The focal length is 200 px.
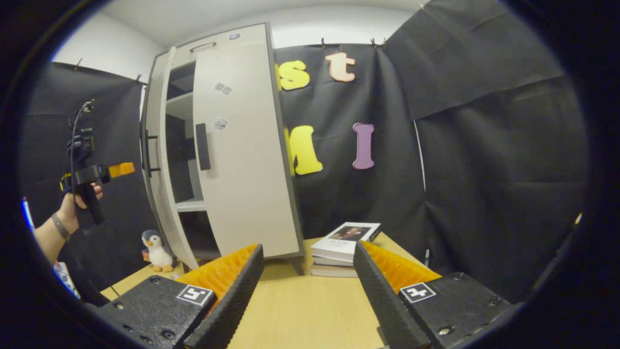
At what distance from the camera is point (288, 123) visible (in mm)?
1040

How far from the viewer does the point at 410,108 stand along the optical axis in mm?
998

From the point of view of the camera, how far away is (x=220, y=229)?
0.532 m

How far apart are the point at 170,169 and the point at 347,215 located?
978 mm

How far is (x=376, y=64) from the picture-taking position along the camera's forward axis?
3.349ft

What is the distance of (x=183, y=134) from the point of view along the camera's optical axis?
29.85 inches

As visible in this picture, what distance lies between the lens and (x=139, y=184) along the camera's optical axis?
69.5 centimetres

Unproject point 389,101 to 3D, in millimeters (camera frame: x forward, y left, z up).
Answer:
(1029, -494, 503)

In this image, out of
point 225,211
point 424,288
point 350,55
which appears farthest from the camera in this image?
point 350,55

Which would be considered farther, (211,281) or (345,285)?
(345,285)

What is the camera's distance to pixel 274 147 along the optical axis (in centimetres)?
53.5

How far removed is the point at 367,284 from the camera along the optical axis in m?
0.106

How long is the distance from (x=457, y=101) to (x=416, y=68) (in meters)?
0.360

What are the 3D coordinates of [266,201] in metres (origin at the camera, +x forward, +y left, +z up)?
(0.548, 0.126, -0.089)

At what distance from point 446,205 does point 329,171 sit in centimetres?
72.6

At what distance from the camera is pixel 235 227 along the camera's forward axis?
1.769ft

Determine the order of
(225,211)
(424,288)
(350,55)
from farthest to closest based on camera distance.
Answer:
1. (350,55)
2. (225,211)
3. (424,288)

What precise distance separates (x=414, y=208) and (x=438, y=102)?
74.7 cm

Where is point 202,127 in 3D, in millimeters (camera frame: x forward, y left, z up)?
(498, 323, 161)

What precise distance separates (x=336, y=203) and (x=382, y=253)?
982 millimetres

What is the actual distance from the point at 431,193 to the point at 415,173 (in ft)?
0.566

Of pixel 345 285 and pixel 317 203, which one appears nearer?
pixel 345 285

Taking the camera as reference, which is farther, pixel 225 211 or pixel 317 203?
pixel 317 203
